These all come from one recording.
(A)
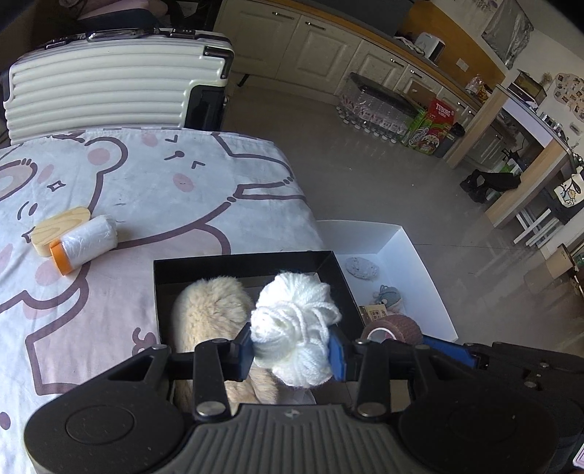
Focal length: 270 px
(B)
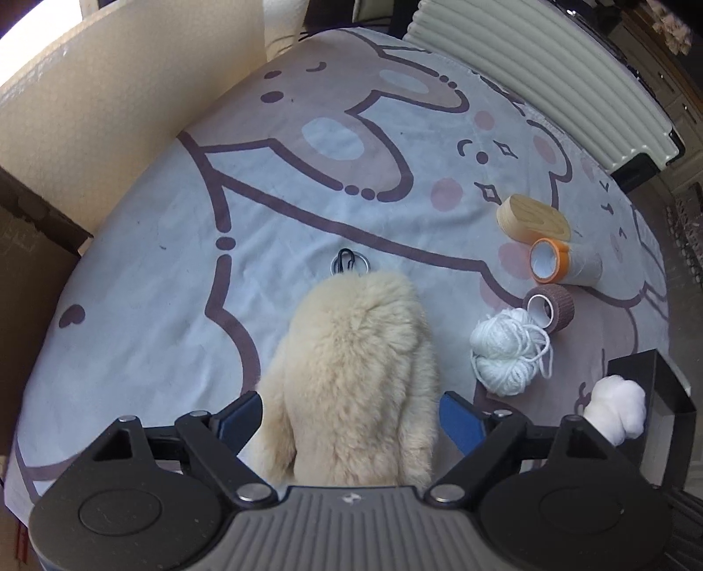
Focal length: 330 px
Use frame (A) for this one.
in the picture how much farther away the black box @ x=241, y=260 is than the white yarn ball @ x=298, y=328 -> 0.141 meters
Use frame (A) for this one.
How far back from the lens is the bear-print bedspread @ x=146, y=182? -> 0.364 meters
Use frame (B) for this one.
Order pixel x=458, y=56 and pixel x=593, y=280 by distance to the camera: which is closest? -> pixel x=593, y=280
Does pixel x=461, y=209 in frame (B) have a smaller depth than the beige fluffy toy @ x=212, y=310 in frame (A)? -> no
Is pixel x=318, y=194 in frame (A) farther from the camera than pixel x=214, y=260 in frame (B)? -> yes
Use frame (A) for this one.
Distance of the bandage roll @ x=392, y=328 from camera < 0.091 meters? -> no
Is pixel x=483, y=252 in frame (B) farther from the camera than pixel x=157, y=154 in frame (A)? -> no
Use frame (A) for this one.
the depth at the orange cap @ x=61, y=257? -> 0.221 meters
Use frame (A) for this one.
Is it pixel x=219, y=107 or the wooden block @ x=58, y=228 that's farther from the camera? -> pixel x=219, y=107
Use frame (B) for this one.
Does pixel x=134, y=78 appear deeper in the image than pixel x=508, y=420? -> yes
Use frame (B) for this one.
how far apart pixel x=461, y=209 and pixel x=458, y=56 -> 0.320 meters
